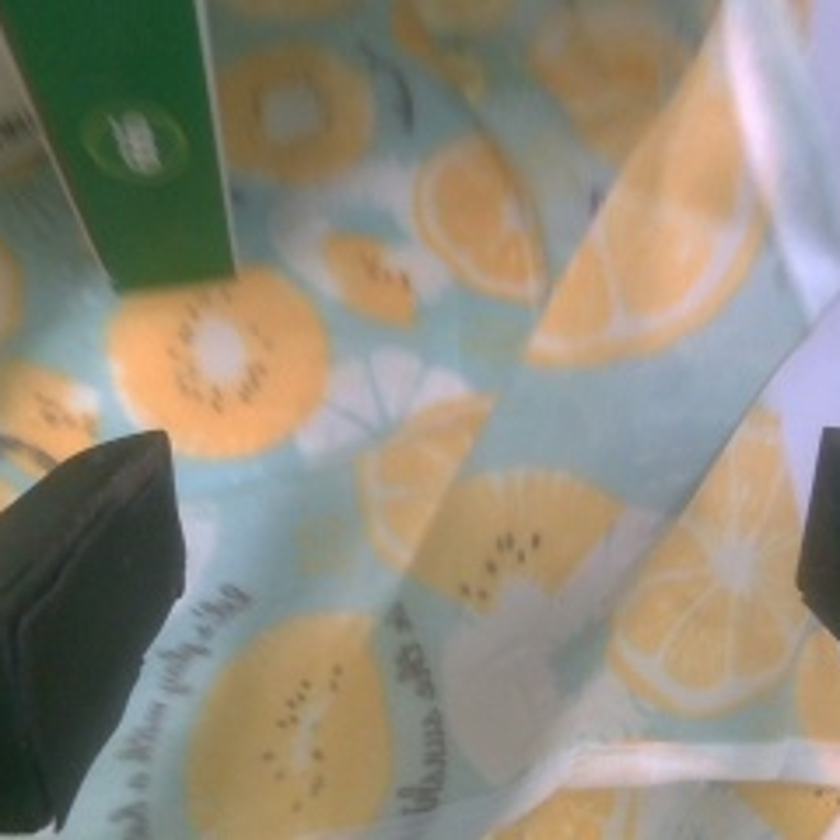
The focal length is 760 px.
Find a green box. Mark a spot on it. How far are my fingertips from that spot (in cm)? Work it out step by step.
Where the fingertips would meet: at (481, 471), depth ≈ 11.4 cm
Green box: at (110, 57), depth ≈ 11.6 cm
Ahead = object depth - fingertip depth = 11.6 - 11.4 = 0.2 cm
Right of the fingertips ≈ -5.7 cm
Down from the fingertips ≈ -6.3 cm
Distance = √(ahead² + right² + down²) = √(0.2² + (-5.7)² + (-6.3)²) = 8.5 cm
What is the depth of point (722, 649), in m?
0.154
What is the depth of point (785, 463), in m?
0.173
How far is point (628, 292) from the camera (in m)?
0.175
